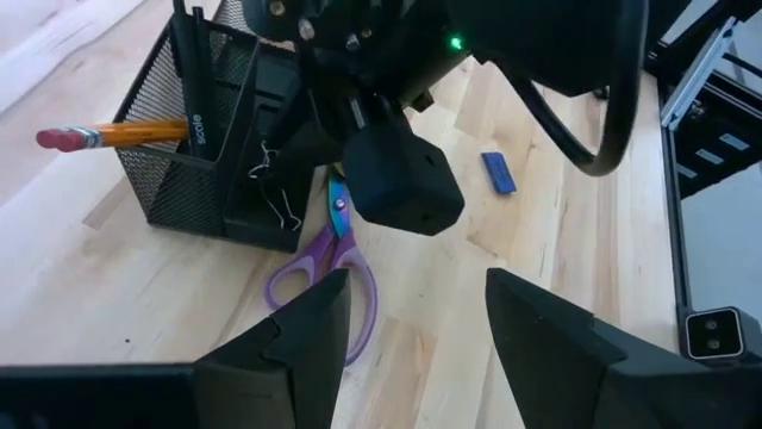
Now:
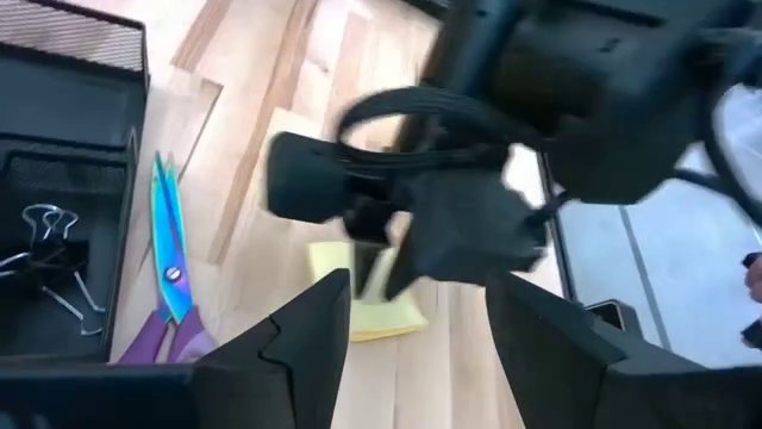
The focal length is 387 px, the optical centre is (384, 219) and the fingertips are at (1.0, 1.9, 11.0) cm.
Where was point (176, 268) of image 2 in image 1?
[342, 200]
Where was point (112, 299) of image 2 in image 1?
[302, 212]
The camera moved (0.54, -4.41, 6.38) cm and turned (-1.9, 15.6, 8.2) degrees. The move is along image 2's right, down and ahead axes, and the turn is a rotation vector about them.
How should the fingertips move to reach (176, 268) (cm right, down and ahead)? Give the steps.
Match in image 1: (342, 200)
Lens distortion: small
With the camera's turn undone = (342, 200) rotated by (1.9, -15.6, -8.2) degrees = (226, 200)
Parallax in y = 200 − 268 = -68 px
Pixels from centre = 200 − 219 = -19 px
Depth = (focal length × move down − pixels from centre × move ahead) ÷ parallax = (387 × (-4.41) − (-19) × 6.38) ÷ (-68) = (-1706.67 − (-121.22)) ÷ (-68) = -1585.45 ÷ (-68) = 23.3 cm
Right of the camera = (x − centre x) × depth ÷ focal length = (176 − 384) × 23.3 ÷ 387 = -12.5 cm
Down from the camera = (y − centre y) × depth ÷ focal length = (268 − 219) × 23.3 ÷ 387 = 3.0 cm
From the fingertips = (right, down, depth) − fingertips = (-12.5, 3.0, 23.3) − (1.0, 1.9, 11.0) = (-13.5, 1.1, 12.3) cm
Between the fingers? no
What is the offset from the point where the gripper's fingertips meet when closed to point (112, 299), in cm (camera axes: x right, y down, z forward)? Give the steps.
Match in image 1: (302, 212)
Lens distortion: small
With the camera's turn undone = (302, 212) rotated by (1.9, -15.6, -8.2) degrees = (181, 219)
Parallax in y = 219 − 299 = -80 px
Pixels from centre = 219 − 219 = 0 px
Depth = (focal length × move down − pixels from centre × move ahead) ÷ parallax = (387 × (-4.41) − 0 × 6.38) ÷ (-80) = (-1706.67 − 0) ÷ (-80) = -1706.67 ÷ (-80) = 21.3 cm
Right of the camera ≈ -15.1 cm
Down from the camera ≈ 4.5 cm
From the fingertips = (right, down, depth) − fingertips = (-15.1, 4.5, 21.3) − (1.0, 1.9, 11.0) = (-16.1, 2.6, 10.3) cm
Between the fingers? no
